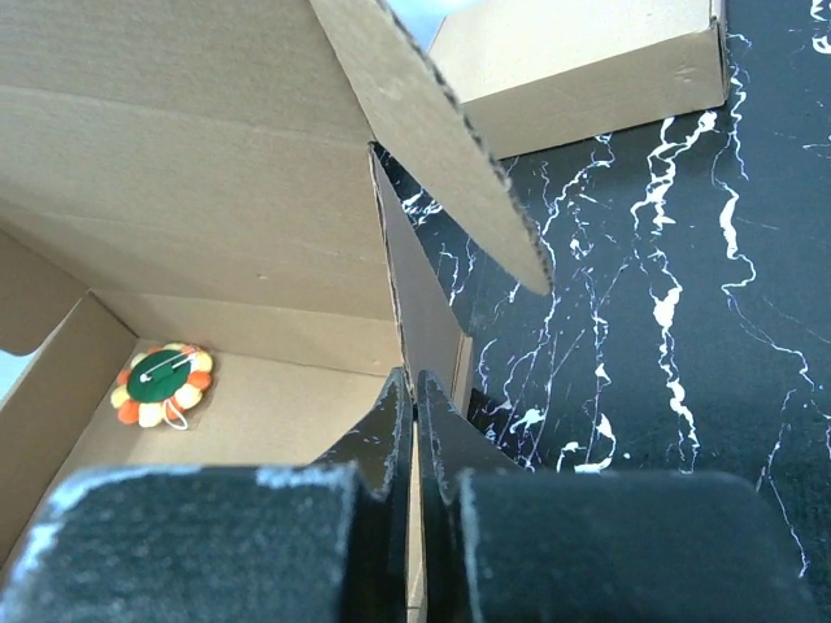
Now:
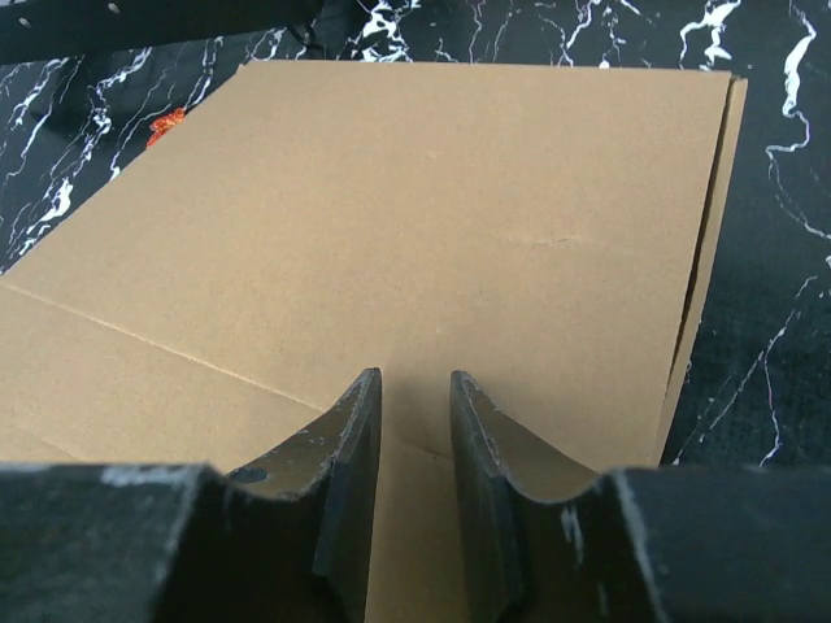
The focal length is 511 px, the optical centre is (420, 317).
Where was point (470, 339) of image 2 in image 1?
hidden
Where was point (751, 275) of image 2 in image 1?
[735, 397]
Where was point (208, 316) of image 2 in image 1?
hidden
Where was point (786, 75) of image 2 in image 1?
[723, 229]
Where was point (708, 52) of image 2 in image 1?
[656, 220]
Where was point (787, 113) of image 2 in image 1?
[732, 257]
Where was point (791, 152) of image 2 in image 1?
[743, 286]
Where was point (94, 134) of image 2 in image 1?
hidden
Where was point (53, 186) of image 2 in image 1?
hidden
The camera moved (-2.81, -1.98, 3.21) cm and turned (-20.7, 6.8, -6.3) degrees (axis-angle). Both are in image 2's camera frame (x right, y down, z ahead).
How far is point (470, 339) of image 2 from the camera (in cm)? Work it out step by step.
Match in image 1: hidden, so can't triangulate
Depth by eye ~ 15.9 cm
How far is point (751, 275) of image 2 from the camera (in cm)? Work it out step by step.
Match in image 1: (735, 397)
Lens distortion: small
Without the rotation = (735, 397) rotated by (20.7, -6.8, 6.3) degrees = (656, 240)
Parallax in x = 656 - 751 = -95 px
Pixels from centre = 656 - 420 = 236 px
Depth = (focal length * move right - pixels from centre * move ahead) / parallax = (511 * (-2.81) - 236 * 3.21) / (-95) = (-1435.91 - 757.56) / (-95) = -2193.47 / (-95) = 23.1 cm
